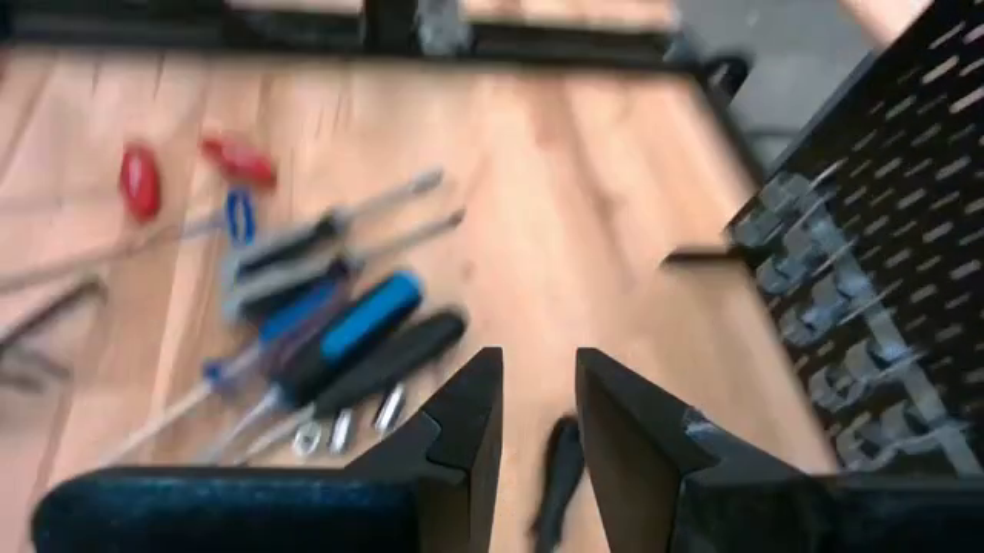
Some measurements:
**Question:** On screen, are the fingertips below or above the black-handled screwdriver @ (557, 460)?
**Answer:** Above.

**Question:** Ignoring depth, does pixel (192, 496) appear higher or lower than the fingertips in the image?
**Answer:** Lower.

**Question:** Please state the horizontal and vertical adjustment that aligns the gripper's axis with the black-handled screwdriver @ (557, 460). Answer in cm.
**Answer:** Right by 2.9 cm, then down by 16.3 cm.

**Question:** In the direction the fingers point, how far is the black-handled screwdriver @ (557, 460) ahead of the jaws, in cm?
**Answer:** About 15.9 cm.

